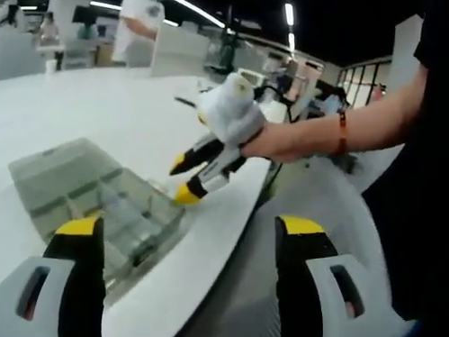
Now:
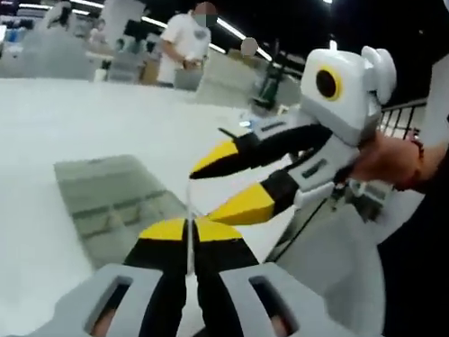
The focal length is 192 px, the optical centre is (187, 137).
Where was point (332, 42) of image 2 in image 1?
[287, 6]
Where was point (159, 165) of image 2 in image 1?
[116, 144]
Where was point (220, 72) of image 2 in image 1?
[174, 44]
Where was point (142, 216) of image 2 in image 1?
[103, 201]
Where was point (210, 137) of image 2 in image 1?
[166, 108]
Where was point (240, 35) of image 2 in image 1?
[193, 7]
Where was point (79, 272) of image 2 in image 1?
hidden
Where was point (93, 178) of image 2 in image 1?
[48, 171]
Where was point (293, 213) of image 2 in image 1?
[265, 173]
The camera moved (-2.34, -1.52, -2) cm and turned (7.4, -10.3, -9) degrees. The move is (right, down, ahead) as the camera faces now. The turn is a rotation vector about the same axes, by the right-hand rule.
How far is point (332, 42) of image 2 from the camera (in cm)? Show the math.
In image 1: (287, 6)
Lens distortion: too large to triangulate
Depth: about 298.4 cm
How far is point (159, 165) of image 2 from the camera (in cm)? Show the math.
In image 1: (116, 144)
Lens distortion: small
Without the rotation = (116, 144) rotated by (-7.4, 10.3, 9) degrees = (150, 160)
Shift in x = 150 - 159 = -9 px, too small to triangulate
Depth: about 45.2 cm
